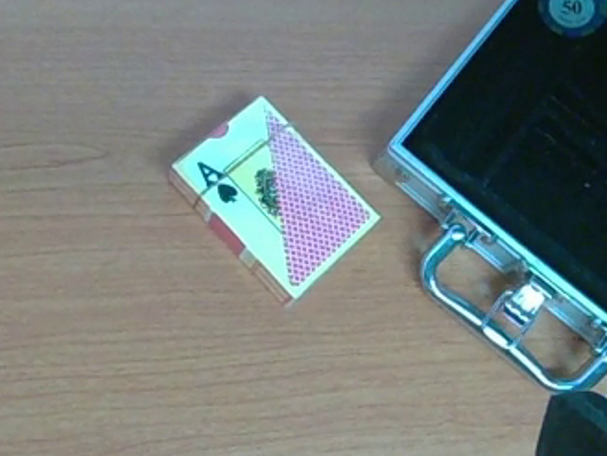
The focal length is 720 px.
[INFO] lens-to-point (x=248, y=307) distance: 37.0 cm
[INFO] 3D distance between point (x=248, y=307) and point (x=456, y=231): 11.4 cm
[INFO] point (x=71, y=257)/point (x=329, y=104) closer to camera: Point (x=71, y=257)
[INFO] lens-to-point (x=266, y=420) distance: 35.6 cm
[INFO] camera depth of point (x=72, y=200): 36.2 cm
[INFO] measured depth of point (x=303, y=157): 38.0 cm
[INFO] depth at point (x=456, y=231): 38.5 cm
